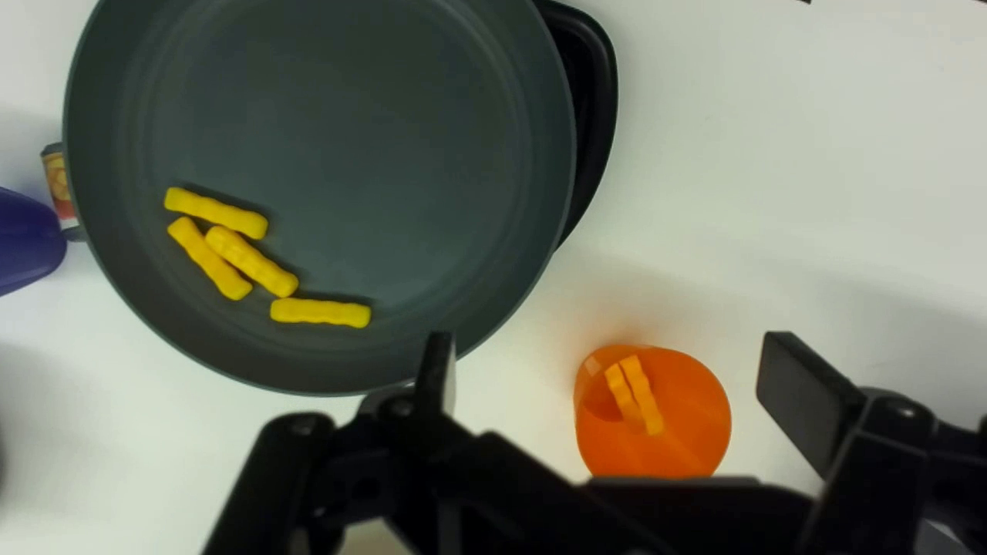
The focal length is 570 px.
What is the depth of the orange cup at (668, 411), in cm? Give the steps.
True size ≈ 7.5 cm
Edges: (575, 411), (729, 411)
Size in the image = 729 − 575 = 154 px
Depth = focal length × true size ÷ size in the image = 570 × 7.5 ÷ 154 = 27.8 cm
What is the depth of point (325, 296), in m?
0.31
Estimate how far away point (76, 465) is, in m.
0.35
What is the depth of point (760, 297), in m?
0.35
